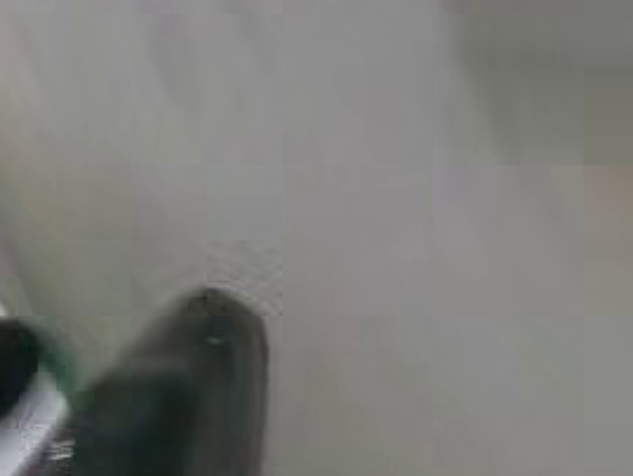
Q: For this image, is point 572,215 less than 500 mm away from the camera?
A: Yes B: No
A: A
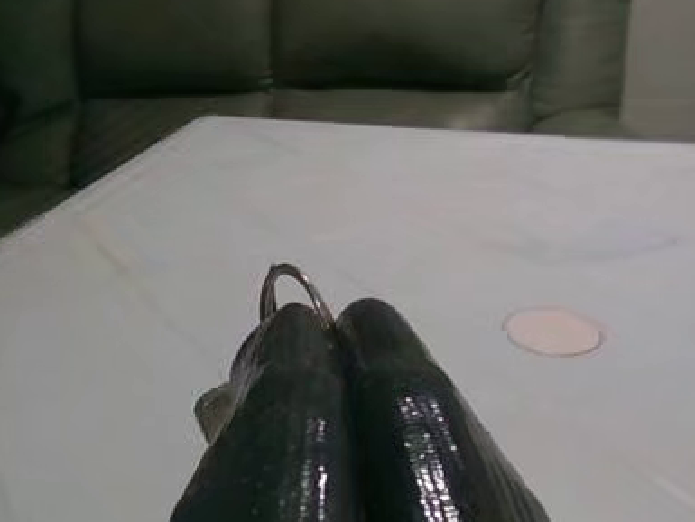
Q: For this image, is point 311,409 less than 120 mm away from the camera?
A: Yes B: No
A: A
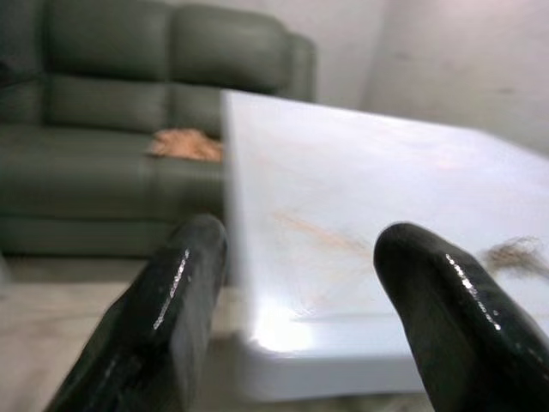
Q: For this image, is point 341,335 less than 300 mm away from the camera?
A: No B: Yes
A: B
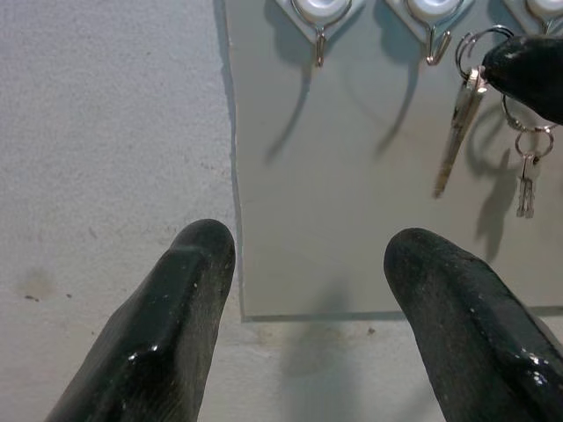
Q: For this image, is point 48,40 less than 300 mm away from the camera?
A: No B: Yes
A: B
